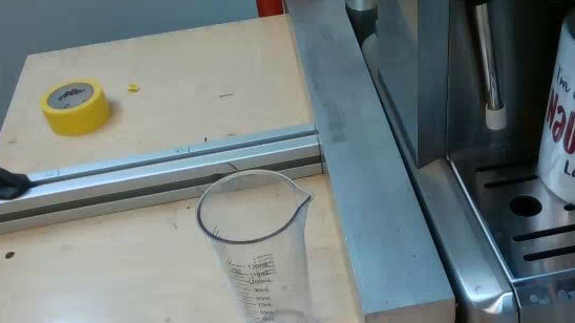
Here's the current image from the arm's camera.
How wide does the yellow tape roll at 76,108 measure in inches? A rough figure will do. About 2 inches
